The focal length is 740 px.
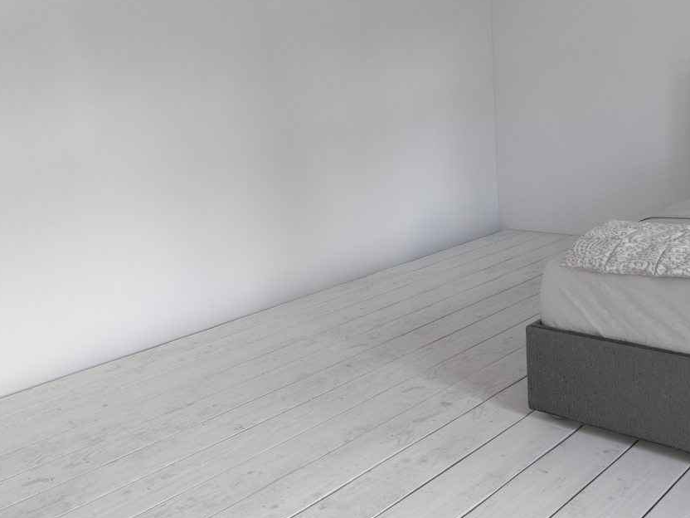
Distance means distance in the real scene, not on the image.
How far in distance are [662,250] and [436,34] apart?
9.79 ft

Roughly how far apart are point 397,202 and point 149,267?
173 cm

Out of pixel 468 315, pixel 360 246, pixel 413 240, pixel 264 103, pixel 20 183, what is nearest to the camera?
pixel 20 183

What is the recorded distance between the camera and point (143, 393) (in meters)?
2.86

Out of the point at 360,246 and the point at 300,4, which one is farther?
the point at 360,246

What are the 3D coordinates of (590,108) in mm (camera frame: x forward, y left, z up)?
(4661, -1562, 959)

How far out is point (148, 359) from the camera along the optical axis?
3.23m

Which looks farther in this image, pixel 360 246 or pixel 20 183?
pixel 360 246

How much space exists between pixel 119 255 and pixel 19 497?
1.33 metres

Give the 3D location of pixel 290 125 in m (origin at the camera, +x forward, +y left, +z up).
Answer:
(3.89, 0.29, 0.70)

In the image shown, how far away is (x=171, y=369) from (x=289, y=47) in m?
1.79

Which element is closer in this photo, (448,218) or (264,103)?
(264,103)

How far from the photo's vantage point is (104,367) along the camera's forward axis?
3.17 metres

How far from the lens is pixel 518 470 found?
2.07 m

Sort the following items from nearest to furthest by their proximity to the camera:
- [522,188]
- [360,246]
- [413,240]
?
[360,246], [413,240], [522,188]

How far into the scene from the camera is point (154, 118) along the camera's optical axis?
131 inches

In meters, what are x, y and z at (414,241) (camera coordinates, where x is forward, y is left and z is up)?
(4.70, -0.44, 0.11)

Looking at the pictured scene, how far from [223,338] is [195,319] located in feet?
0.84

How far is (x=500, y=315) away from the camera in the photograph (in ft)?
11.2

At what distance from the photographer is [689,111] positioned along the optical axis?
13.9ft

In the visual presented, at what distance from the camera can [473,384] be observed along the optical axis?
105 inches

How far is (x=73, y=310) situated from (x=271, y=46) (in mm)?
1631

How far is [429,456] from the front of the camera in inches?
86.0
